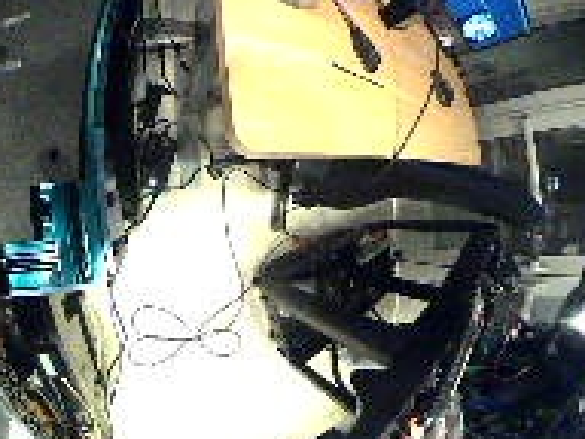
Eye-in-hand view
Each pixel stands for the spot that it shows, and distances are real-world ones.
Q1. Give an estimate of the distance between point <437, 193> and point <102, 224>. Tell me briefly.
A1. Roughly 0.484 m.

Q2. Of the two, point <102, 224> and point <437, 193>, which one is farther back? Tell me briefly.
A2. Point <437, 193> sits farther back.

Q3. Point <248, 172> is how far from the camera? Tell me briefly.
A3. Estimated at 1.097 m.

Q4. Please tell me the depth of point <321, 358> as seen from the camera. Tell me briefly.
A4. The depth is 1.447 m.

